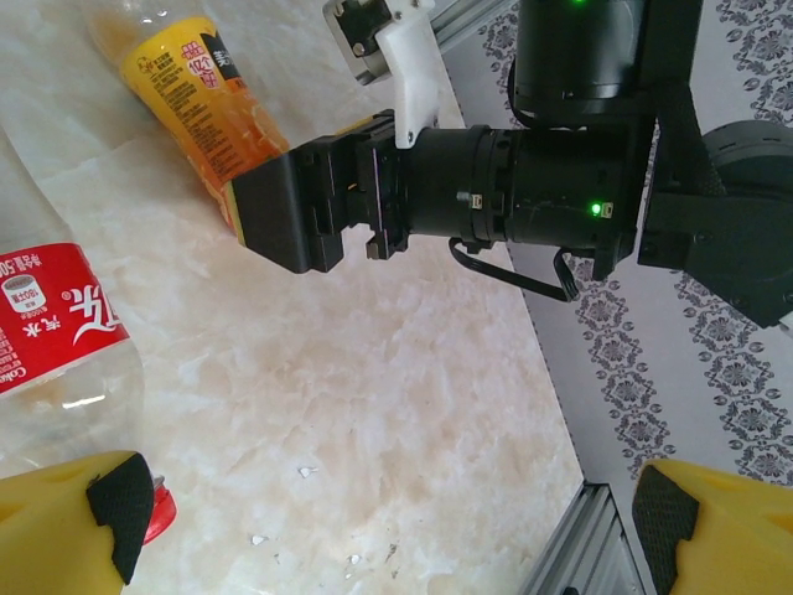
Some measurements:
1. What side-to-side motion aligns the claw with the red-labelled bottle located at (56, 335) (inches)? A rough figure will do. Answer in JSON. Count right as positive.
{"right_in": -5}
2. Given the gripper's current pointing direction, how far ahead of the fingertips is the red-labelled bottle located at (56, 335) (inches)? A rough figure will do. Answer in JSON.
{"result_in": 3}
